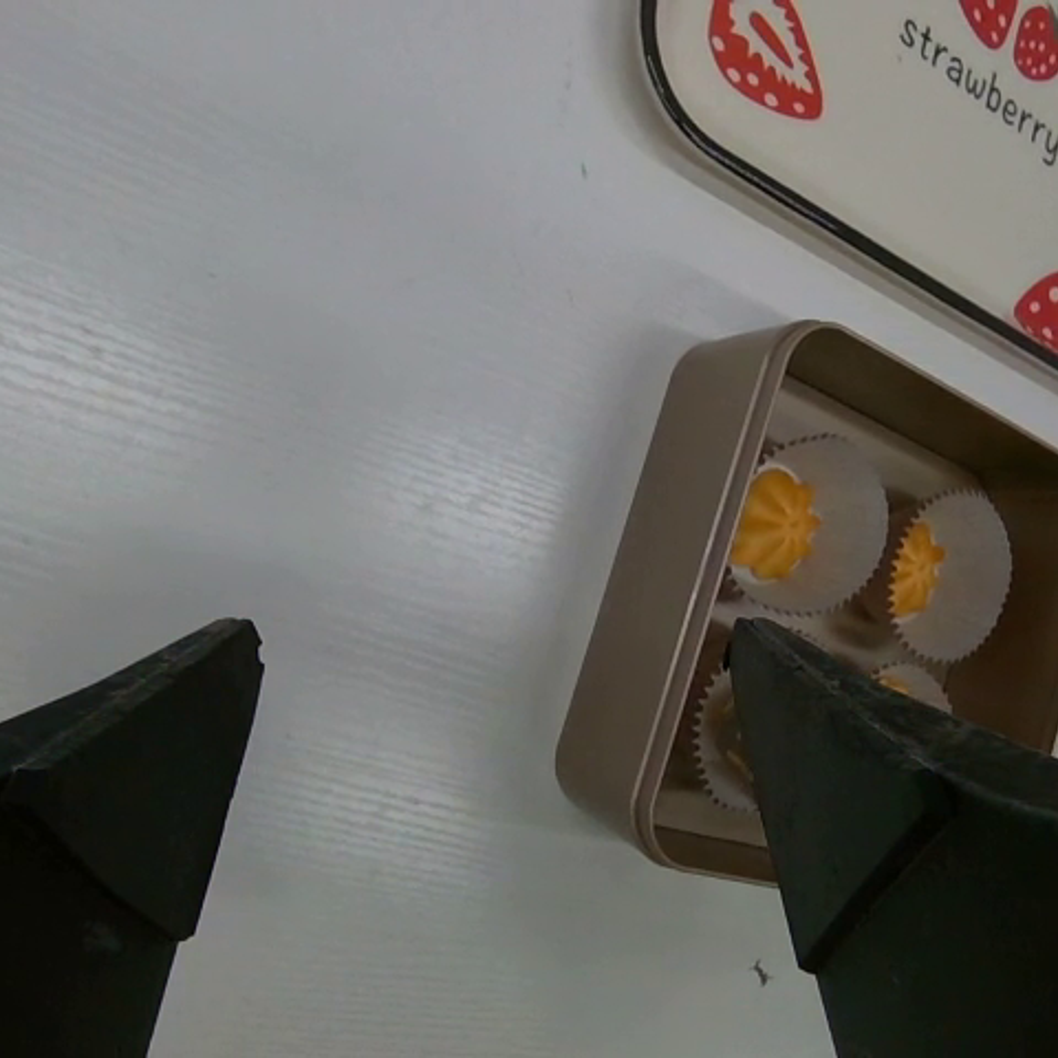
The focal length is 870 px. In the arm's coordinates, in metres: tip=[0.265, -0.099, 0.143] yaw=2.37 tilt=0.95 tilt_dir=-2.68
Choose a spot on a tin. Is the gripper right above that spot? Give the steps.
Tin: at (642, 664)
Going straight down, the gripper lands at: (328, 588)
Error right in the picture: about 0.097 m
Error up in the picture: about -0.026 m
Picture right, in the arm's axes = (cos(yaw), sin(yaw)) = (cos(2.37), sin(2.37)) = (-0.717, 0.697)
Picture up, in the arm's axes = (-sin(yaw), cos(yaw)) = (-0.697, -0.717)
Move = error right * picture right + error up * picture up = 0.097 * (-0.717, 0.697) + (-0.026) * (-0.697, -0.717) = (-0.051, 0.086) m
New position = tip + move = (0.265, -0.099) + (-0.051, 0.086) = (0.214, -0.013) m
Length of the move = sqrt((-0.051)^2 + 0.086^2) = 0.100 m
Lined up (within 0.02 m)? 0.100 >= 0.02, so no
